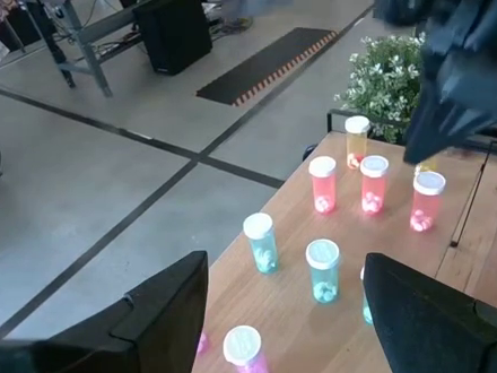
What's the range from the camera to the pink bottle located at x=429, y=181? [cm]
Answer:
33.9cm.
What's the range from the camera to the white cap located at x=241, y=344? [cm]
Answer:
25.1cm.
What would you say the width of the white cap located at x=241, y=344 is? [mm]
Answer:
25mm.
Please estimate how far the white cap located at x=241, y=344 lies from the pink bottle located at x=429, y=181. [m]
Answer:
0.226m.
